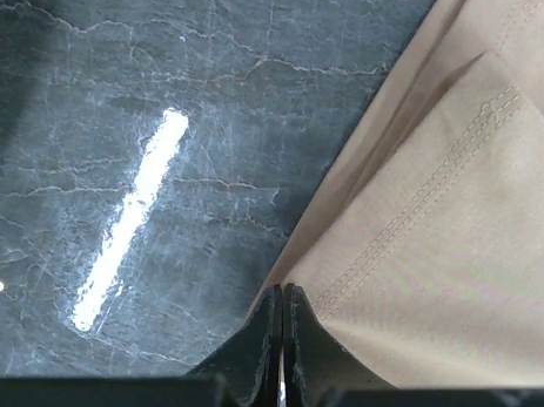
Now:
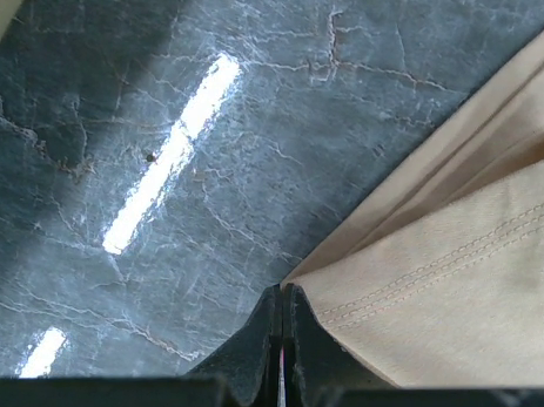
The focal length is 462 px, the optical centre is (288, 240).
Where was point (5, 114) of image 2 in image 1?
out of view
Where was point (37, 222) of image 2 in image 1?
out of view
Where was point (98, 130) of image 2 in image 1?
out of view
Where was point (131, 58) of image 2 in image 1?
out of view
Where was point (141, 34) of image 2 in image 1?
out of view
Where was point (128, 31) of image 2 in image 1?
out of view
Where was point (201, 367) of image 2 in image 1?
on the gripper
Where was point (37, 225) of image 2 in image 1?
out of view
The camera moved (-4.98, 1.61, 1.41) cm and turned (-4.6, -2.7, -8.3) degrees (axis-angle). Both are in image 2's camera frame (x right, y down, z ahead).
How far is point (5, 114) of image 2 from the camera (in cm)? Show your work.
Same point in image 1: out of view, so can't triangulate
Estimated depth ≈ 15.0 cm
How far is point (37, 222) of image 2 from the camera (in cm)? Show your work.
Same point in image 1: out of view, so can't triangulate
Estimated depth ≈ 16.2 cm
